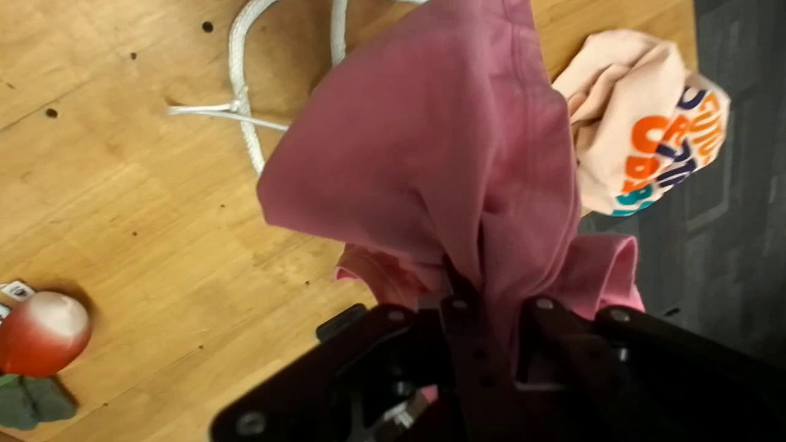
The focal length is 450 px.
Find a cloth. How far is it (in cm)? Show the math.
Position in the image: (648, 108)
Edges: (626, 30), (665, 191)
Apparent span = √((665 - 626)² + (191 - 30)²) = 166 px
Physical span ≈ 20.7 cm
Depth = focal length × physical span / apparent span = 450 × 20.7 / 166 = 56.1 cm
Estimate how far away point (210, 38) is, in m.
0.416
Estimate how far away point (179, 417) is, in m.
0.597
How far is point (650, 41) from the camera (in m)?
0.539
